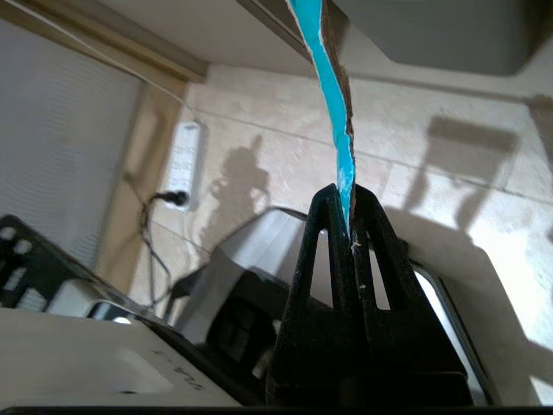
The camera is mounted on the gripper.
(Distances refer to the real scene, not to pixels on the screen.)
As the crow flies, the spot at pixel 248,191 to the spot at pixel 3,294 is 542 mm.
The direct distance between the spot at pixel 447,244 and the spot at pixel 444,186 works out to 105 mm.
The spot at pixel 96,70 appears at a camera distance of 933 mm.
